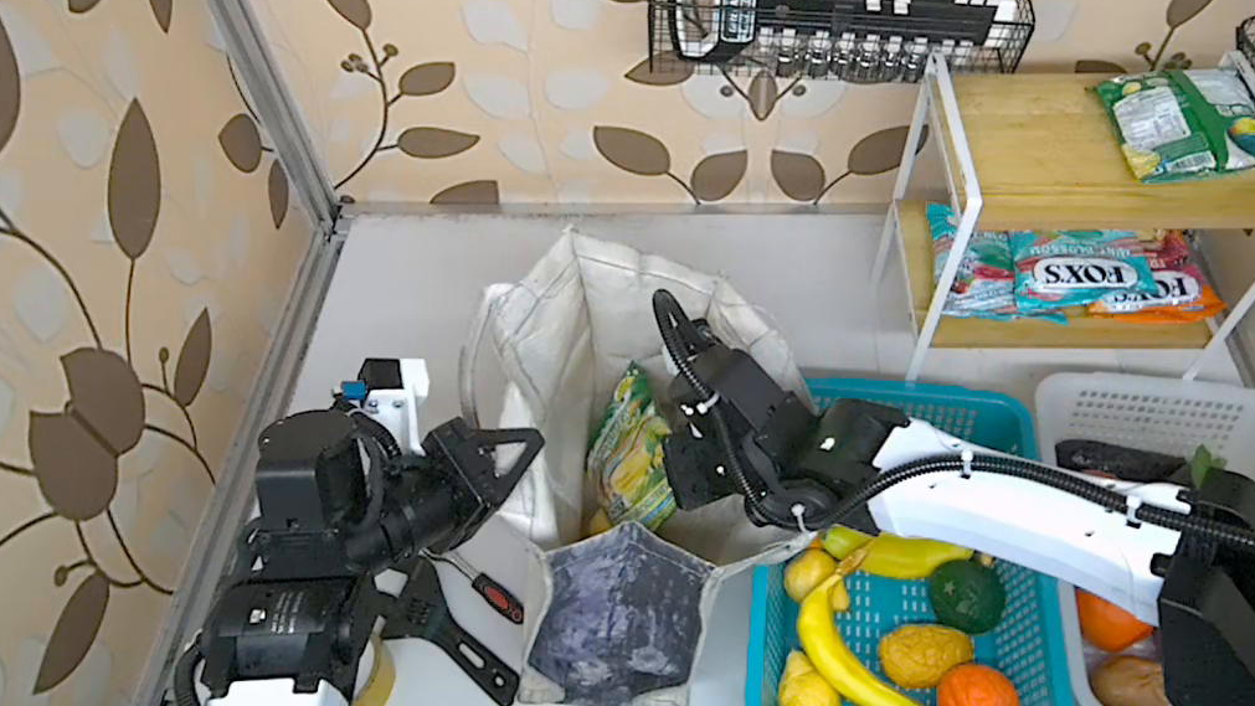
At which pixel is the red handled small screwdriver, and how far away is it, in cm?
(485, 587), 89.0 cm
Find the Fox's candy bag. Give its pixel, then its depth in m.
(1068, 276), 0.882 m
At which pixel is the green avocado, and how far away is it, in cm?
(967, 594), 83.1 cm
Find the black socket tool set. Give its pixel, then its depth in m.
(848, 21), 0.851 m
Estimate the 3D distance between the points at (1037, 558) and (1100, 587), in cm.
3.6
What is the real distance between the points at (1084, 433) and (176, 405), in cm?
95.4
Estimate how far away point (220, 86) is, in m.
1.05
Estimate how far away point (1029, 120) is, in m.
0.85
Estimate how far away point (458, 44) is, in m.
1.06
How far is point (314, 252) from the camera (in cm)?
125.4
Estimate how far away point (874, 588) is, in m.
0.90
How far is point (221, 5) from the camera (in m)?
1.00
